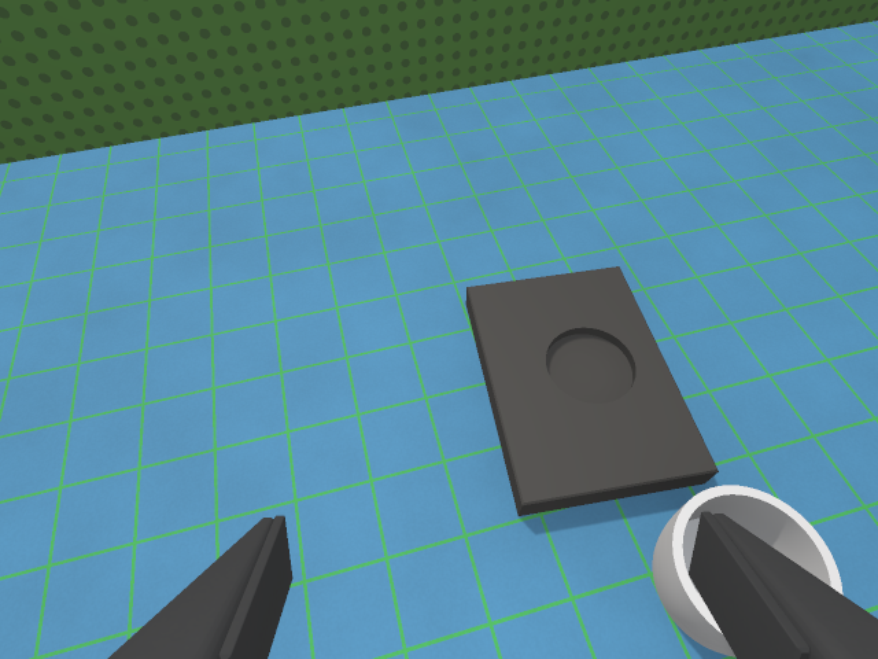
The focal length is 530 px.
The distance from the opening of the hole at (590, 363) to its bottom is 4 mm.
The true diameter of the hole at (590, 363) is 27 mm.
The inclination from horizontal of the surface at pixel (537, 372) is 0 degrees.
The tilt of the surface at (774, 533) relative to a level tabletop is 86 degrees.
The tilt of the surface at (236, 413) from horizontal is 0 degrees.
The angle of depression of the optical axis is 55 degrees.
